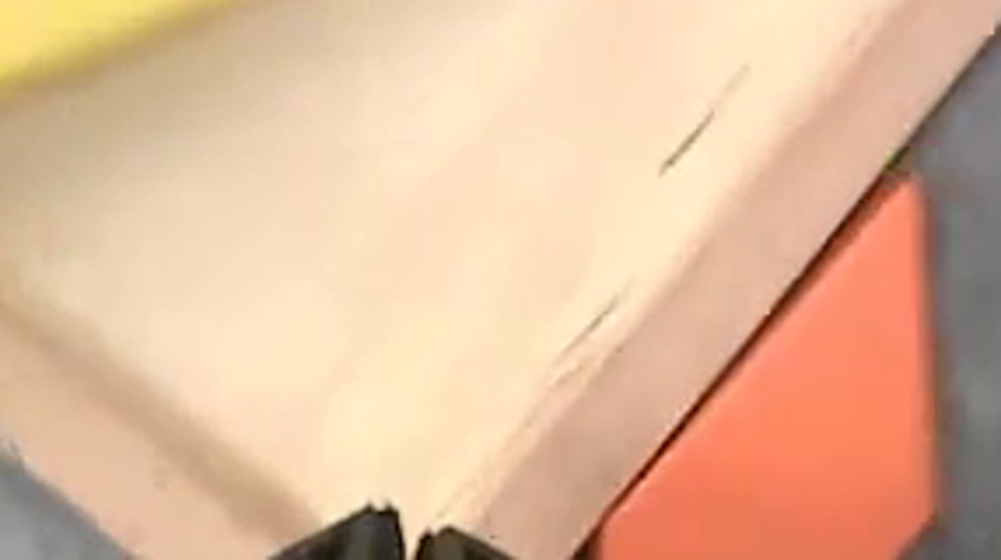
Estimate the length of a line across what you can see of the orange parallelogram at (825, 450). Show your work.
Actual size ~ 2.5 cm
Edges: (730, 372), (922, 530)
Size in pixels = sqrt((922 - 730)**2 + (530 - 372)**2) = 249 px
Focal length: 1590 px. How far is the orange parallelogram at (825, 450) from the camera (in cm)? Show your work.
Distance from the camera = focal length * actual size / size in pixels = 1590 * 2.5 / 249 = 16.0 cm
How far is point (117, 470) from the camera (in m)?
0.16
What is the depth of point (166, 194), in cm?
16.4
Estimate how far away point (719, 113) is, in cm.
16.5
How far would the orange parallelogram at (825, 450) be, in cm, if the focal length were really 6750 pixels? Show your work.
Distance from the camera = focal length * actual size / size in pixels = 6750 * 2.5 / 249 = 67.8 cm
